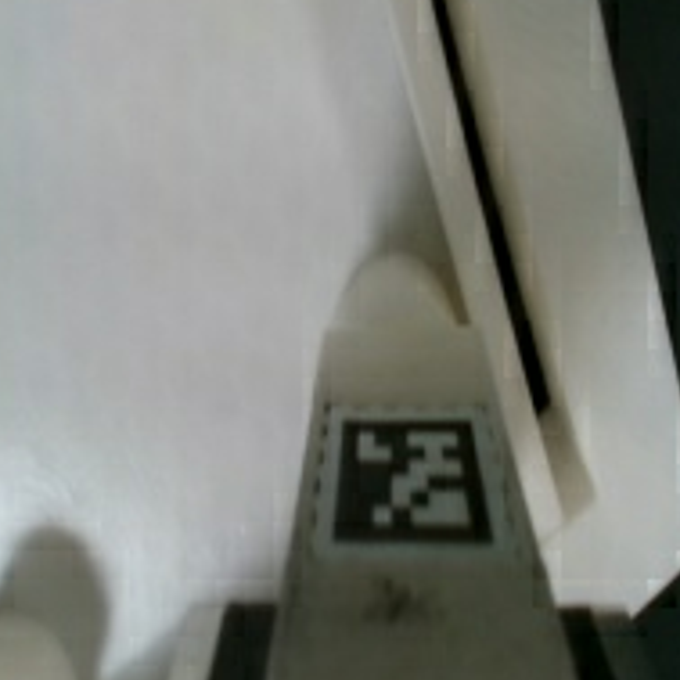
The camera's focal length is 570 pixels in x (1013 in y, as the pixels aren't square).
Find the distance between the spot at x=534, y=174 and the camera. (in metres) 0.102
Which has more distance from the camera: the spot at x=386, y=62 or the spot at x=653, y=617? spot at x=653, y=617
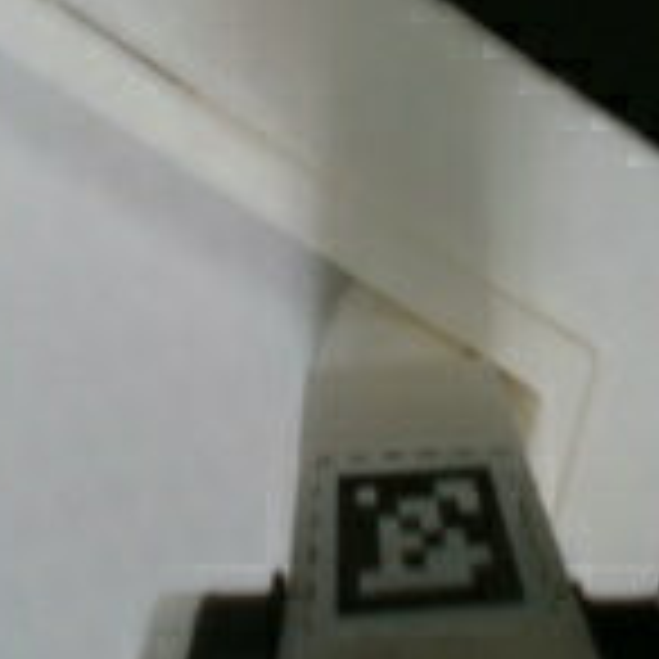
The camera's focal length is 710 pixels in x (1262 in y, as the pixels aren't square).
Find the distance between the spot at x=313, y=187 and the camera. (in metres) 0.111
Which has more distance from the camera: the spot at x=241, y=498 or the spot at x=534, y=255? spot at x=241, y=498
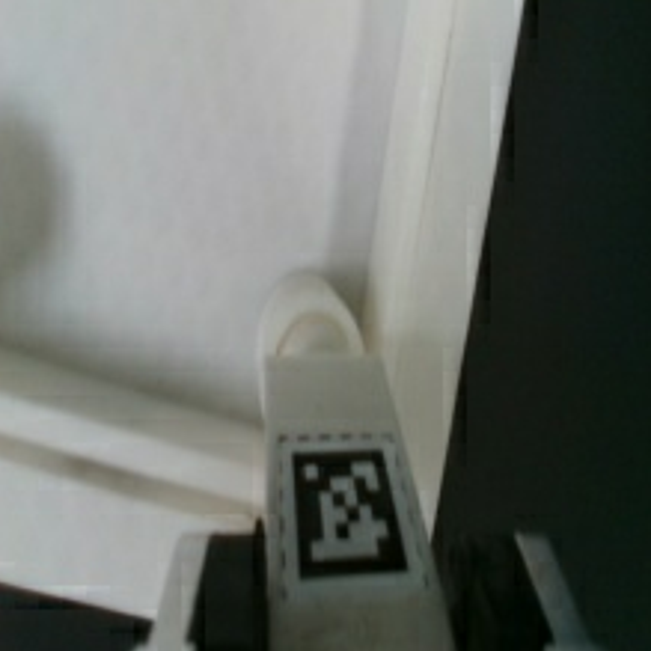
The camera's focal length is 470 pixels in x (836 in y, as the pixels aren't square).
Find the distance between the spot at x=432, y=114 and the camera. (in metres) 0.138
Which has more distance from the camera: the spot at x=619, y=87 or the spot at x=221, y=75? spot at x=619, y=87
